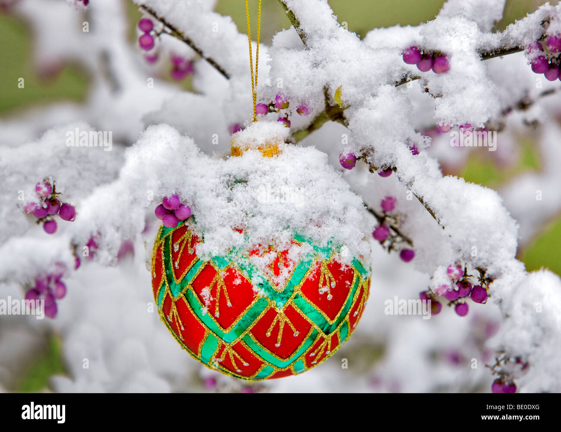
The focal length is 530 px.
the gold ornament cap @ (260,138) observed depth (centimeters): 14
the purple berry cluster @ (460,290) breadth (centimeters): 2
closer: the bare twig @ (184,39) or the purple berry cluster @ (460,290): purple berry cluster
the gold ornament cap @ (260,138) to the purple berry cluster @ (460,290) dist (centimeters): 7
